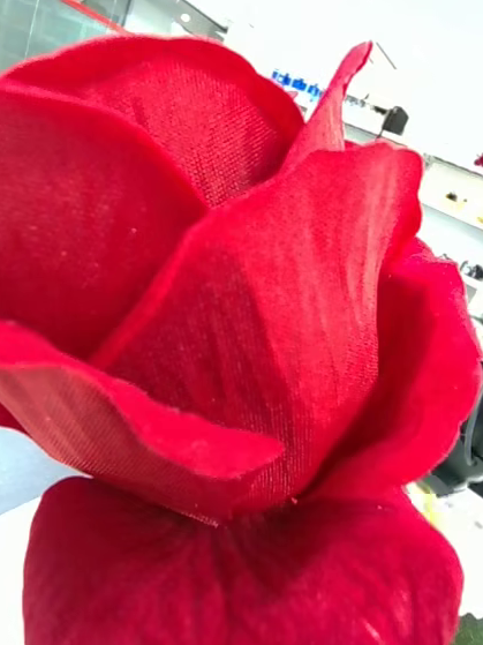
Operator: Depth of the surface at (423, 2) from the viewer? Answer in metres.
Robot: 3.928
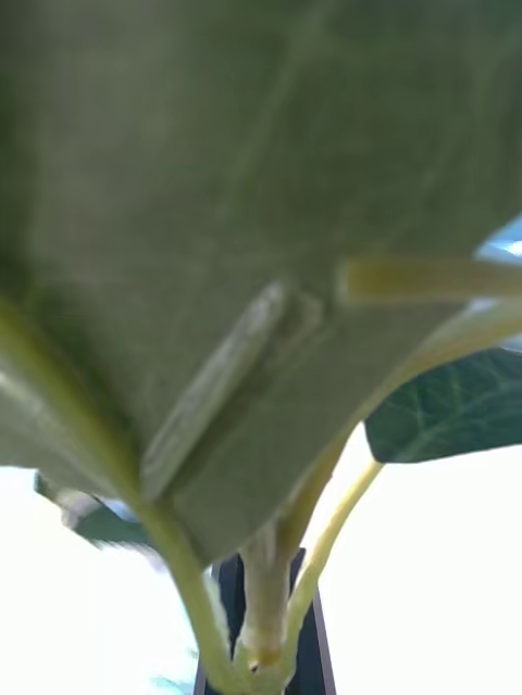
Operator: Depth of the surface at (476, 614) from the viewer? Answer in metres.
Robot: 0.213
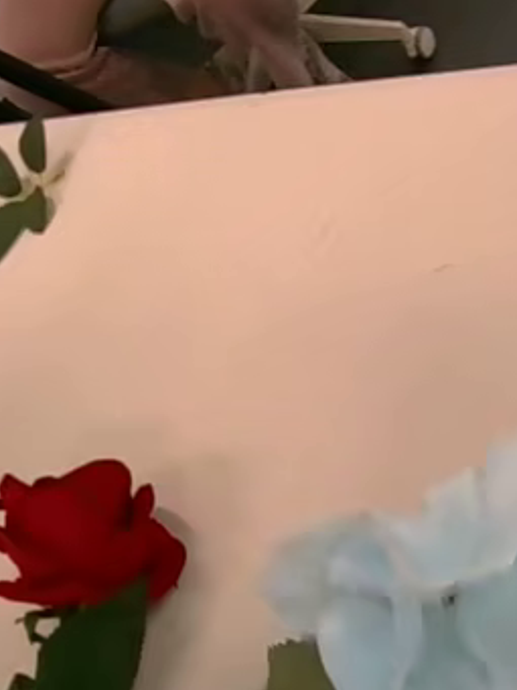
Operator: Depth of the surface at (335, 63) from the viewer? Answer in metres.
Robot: 1.779
